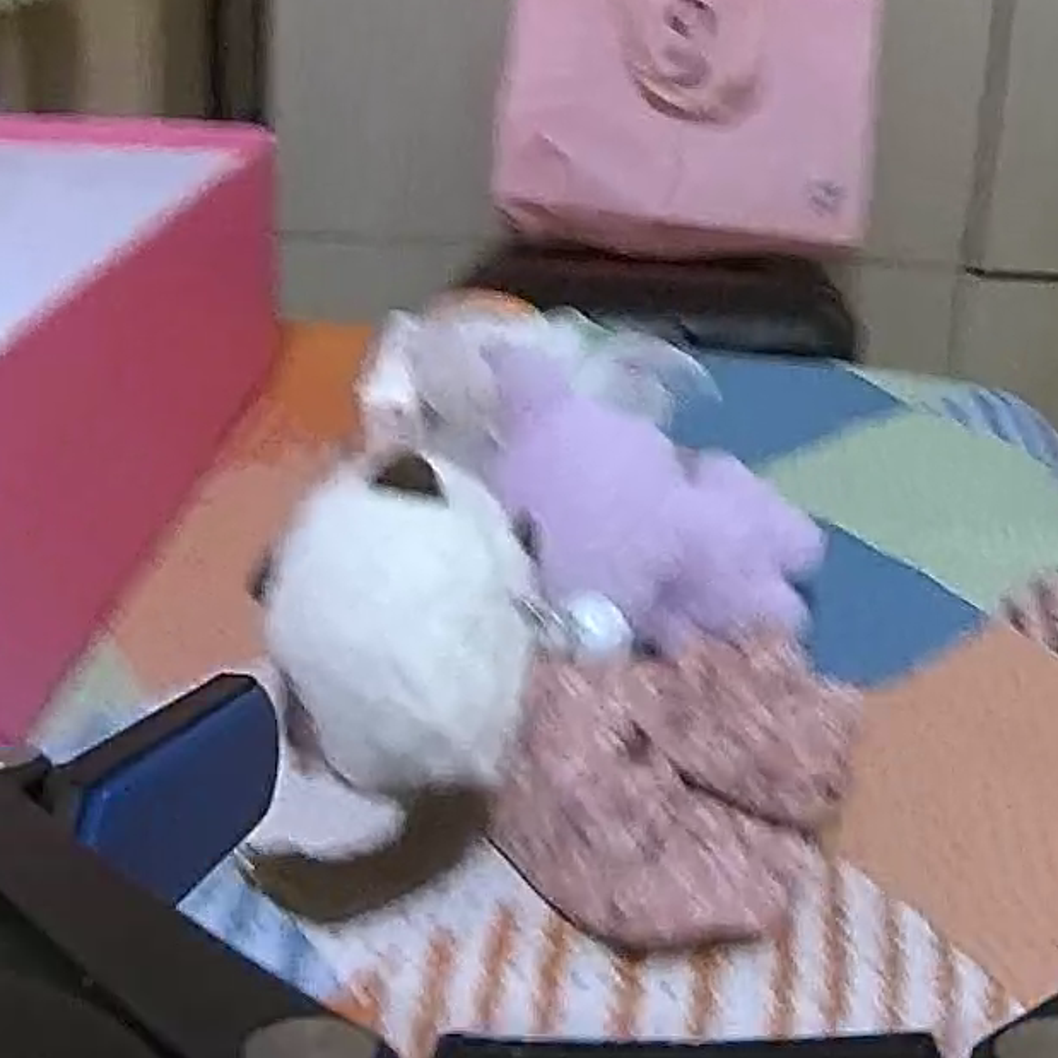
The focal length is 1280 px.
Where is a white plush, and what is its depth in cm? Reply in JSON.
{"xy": [400, 600], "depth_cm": 30.0}
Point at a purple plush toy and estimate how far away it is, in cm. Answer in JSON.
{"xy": [636, 523], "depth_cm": 37.3}
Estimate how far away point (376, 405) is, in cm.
45.2
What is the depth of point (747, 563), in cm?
38.3
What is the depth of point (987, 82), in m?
1.20
